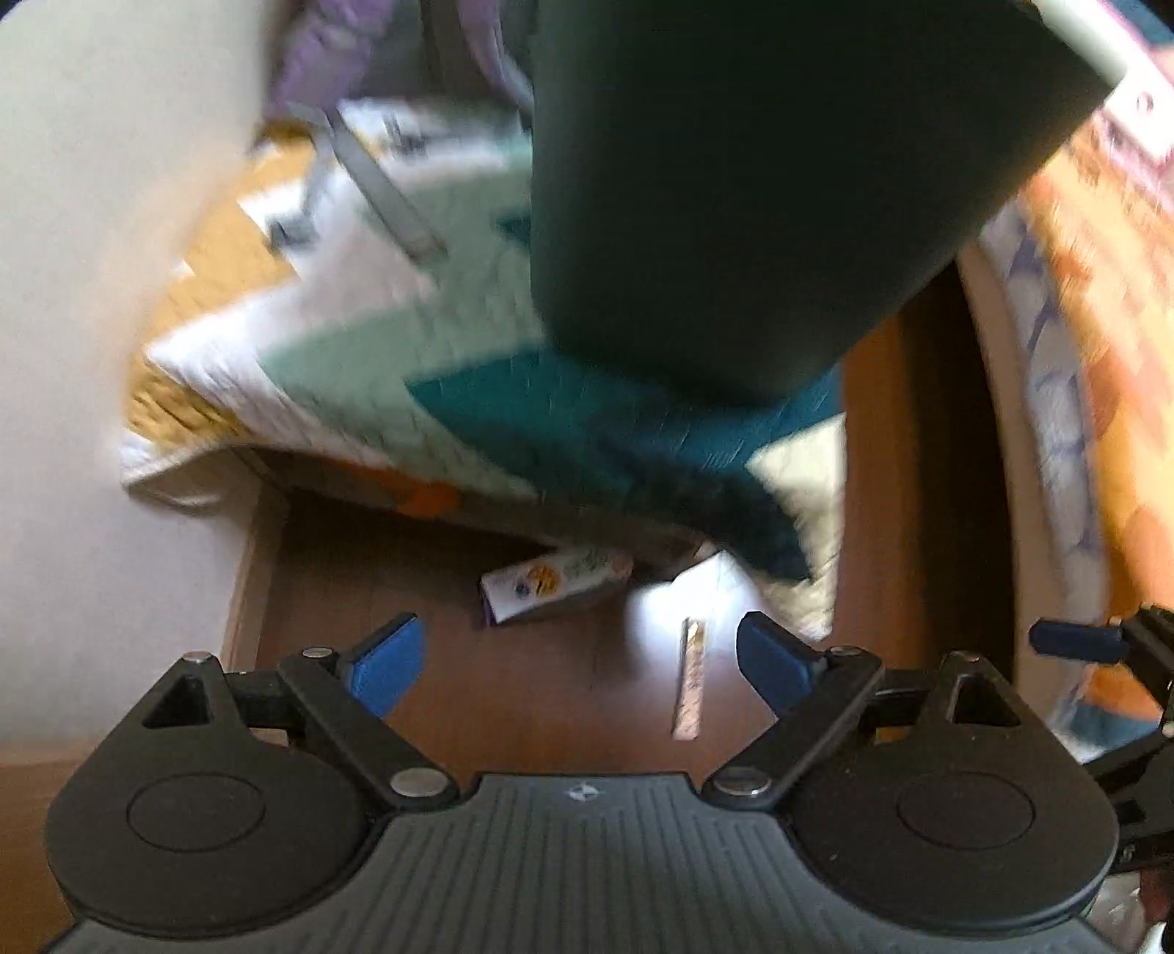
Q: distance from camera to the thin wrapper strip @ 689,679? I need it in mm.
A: 649 millimetres
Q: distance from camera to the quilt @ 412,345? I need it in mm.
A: 301 millimetres
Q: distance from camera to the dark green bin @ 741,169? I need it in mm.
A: 185 millimetres
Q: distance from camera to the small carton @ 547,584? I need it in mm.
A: 609 millimetres
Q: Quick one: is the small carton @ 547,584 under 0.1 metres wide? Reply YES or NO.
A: YES
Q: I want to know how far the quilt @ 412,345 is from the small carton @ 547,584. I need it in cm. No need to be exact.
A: 37 centimetres
